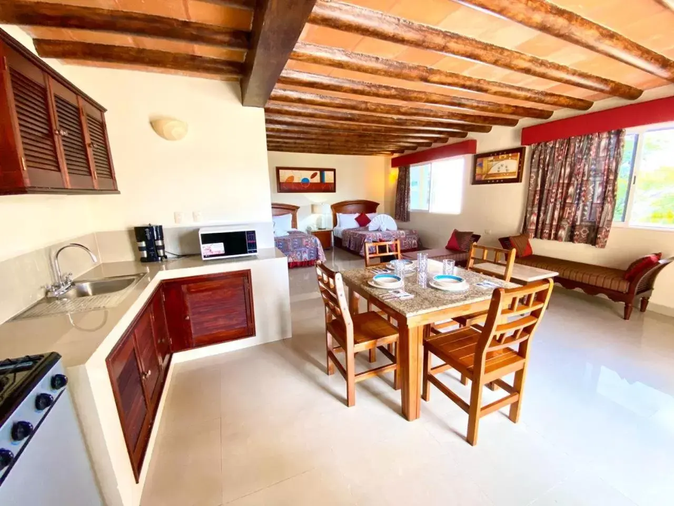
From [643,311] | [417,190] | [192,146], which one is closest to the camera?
[192,146]

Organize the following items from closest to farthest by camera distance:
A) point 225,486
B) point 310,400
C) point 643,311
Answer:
point 225,486, point 310,400, point 643,311

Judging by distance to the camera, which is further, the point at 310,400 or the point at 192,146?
the point at 192,146

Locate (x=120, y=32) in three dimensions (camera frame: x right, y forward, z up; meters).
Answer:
(-1.25, 1.60, 1.27)

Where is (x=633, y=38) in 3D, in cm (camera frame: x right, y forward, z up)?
(217, 202, 157)

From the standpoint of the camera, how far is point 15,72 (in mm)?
1200

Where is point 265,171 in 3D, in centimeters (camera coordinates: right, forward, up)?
(-72, 277, 82)

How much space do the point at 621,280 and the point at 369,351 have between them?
287 cm

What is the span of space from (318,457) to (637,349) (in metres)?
2.88

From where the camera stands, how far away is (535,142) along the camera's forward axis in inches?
156

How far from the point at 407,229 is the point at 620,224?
386cm

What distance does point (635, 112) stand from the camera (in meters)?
3.02

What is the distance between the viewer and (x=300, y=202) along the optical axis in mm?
6715

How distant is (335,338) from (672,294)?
3845 millimetres

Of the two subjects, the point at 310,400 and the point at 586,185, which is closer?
the point at 310,400

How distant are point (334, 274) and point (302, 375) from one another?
3.37 ft

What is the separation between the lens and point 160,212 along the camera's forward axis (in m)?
2.50

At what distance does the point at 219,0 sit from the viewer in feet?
4.53

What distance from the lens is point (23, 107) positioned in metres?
1.24

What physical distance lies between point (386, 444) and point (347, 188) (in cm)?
622

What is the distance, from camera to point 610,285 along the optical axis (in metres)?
3.00

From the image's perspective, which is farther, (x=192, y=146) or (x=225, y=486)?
(x=192, y=146)

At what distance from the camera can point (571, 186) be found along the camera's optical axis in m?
3.62
